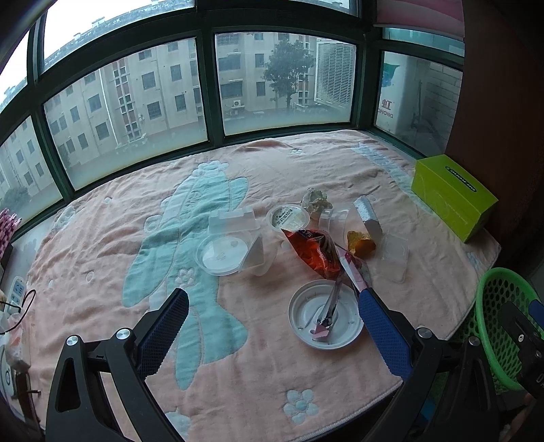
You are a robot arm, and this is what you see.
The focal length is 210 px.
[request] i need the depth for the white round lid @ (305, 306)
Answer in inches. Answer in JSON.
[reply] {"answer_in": 10.0}
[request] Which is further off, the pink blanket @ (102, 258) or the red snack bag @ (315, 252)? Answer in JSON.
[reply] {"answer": "pink blanket"}
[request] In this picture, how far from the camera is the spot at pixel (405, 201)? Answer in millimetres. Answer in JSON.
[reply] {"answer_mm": 408}
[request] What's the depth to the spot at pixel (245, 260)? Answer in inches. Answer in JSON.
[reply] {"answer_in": 10.5}
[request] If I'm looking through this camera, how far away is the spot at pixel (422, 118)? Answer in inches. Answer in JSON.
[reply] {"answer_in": 31.9}
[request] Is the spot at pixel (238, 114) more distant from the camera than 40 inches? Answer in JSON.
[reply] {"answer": false}
